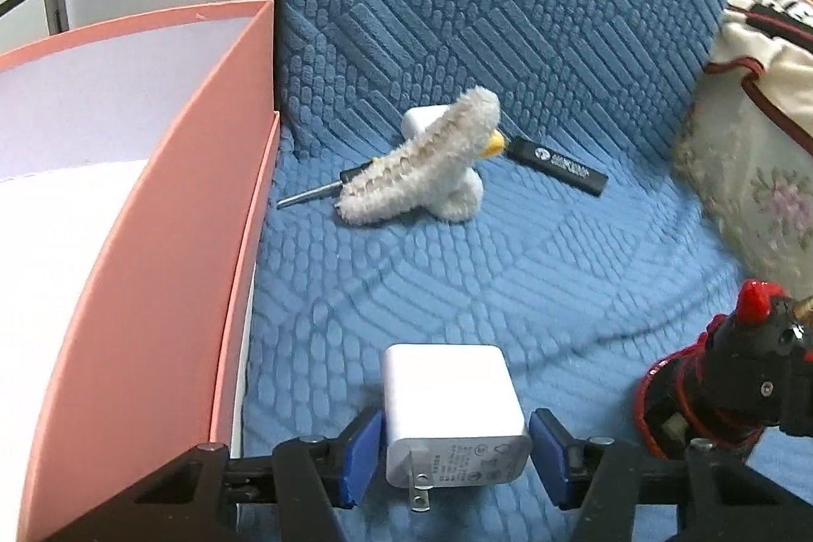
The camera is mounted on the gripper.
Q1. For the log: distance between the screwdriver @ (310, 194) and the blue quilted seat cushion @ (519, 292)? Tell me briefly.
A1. roughly 0.144 meters

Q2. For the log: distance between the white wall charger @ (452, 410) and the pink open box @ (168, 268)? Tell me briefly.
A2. roughly 0.097 meters

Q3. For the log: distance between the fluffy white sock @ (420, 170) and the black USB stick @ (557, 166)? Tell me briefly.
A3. roughly 0.136 meters

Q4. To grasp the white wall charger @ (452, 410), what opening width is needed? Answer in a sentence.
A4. I'd estimate 0.044 meters.

